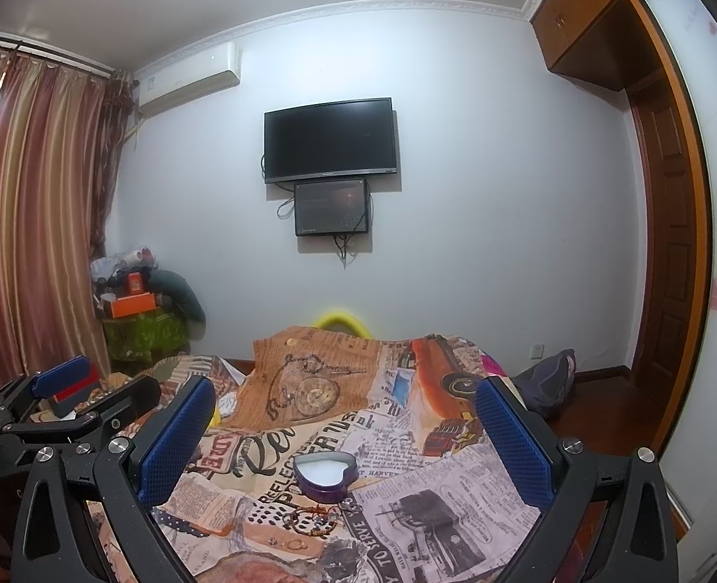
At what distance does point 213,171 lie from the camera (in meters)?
1.68

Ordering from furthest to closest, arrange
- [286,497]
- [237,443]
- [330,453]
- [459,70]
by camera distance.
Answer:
[459,70], [237,443], [330,453], [286,497]

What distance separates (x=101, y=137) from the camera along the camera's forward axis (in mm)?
1419

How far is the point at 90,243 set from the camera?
1542mm

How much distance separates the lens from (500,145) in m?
1.47

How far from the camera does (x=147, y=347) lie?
1.43 meters

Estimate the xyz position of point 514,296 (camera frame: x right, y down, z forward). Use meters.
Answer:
(0.902, 0.030, 1.613)

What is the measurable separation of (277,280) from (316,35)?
1.62m

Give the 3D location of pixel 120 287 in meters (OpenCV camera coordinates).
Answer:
(-1.385, -0.028, 1.406)

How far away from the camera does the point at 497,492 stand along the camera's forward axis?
0.35 metres

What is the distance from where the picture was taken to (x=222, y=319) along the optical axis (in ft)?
6.01

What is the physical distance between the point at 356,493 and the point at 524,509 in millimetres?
255

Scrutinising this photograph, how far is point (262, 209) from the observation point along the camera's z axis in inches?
66.66

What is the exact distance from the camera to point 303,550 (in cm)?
26.2

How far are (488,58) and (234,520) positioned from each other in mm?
2262

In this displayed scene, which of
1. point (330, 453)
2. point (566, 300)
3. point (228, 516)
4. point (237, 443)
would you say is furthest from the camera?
point (566, 300)

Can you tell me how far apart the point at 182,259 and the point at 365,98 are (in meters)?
1.53

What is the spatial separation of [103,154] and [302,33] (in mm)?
1647

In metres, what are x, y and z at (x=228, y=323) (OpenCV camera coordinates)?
(-0.826, 0.203, 1.834)

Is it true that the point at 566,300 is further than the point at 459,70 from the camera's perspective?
Yes

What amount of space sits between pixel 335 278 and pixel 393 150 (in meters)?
0.77

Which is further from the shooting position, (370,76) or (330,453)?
(370,76)
